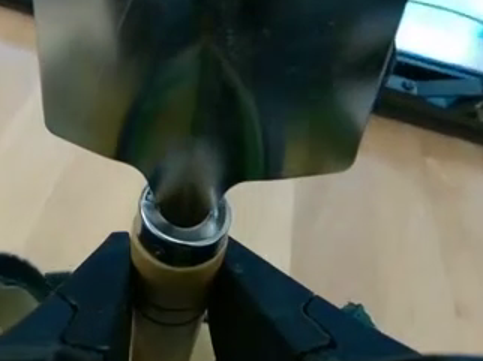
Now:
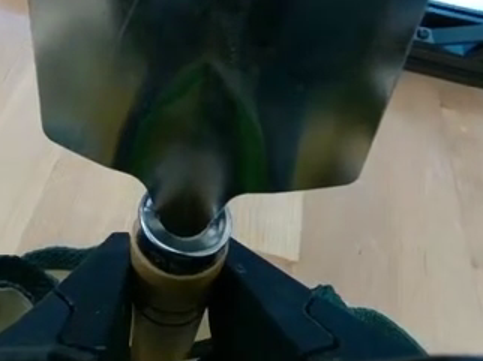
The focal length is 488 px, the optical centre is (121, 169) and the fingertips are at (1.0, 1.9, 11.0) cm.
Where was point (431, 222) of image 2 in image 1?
[415, 268]
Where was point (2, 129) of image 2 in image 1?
[0, 157]
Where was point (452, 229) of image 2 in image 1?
[436, 276]
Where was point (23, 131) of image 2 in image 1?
[21, 158]
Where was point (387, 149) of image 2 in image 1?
[373, 192]
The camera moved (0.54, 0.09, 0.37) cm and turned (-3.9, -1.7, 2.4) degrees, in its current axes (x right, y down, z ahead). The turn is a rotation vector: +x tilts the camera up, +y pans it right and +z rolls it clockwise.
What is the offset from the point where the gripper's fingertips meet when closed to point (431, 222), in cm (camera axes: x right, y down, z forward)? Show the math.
Match in image 1: (415, 268)
Lens distortion: small
With the camera's turn undone = (415, 268) rotated by (3.9, 1.7, -2.4) degrees = (435, 223)
Shift in x = 435 − 431 = 4 px, too small to triangulate
Estimated depth ≈ 27.7 cm
Right of the camera ≈ 17.8 cm
Down from the camera ≈ 3.0 cm
From the fingertips = (right, down, depth) − fingertips = (17.8, 3.0, 27.7) − (1.0, 1.9, 11.0) = (16.8, 1.1, 16.7) cm
Between the fingers? no
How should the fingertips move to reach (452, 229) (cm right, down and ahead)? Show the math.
Match in image 1: (436, 276)
Lens distortion: small
With the camera's turn undone = (436, 276) rotated by (3.9, 1.7, -2.4) degrees = (457, 230)
Shift in x = 457 − 452 = 5 px, too small to triangulate
Estimated depth ≈ 27.6 cm
Right of the camera ≈ 19.0 cm
Down from the camera ≈ 3.5 cm
From the fingertips = (right, down, depth) − fingertips = (19.0, 3.5, 27.6) − (1.0, 1.9, 11.0) = (18.0, 1.6, 16.6) cm
Between the fingers? no
